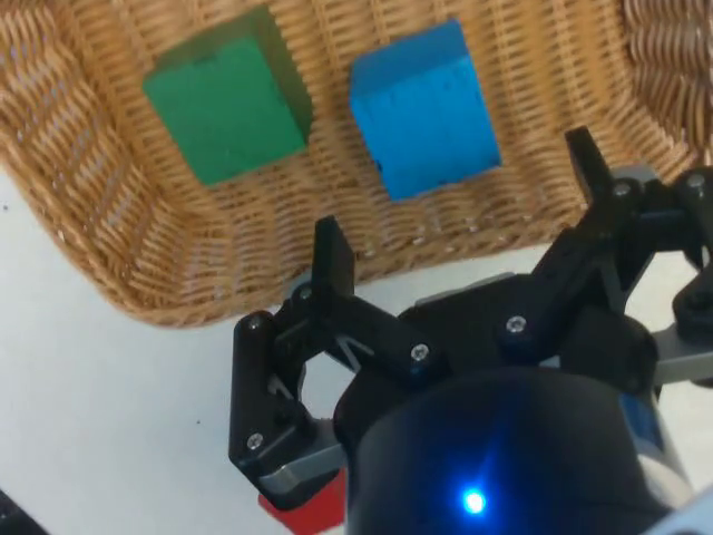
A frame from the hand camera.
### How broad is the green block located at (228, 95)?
About 6.3 cm.

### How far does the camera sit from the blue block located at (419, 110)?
The depth is 26.7 cm.

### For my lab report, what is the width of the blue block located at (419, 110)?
4.9 cm or so.

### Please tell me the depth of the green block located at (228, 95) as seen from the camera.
Depth: 26.3 cm.

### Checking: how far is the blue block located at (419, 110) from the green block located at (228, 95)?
7.4 cm

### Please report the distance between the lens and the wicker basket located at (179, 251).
Close to 35.3 cm.

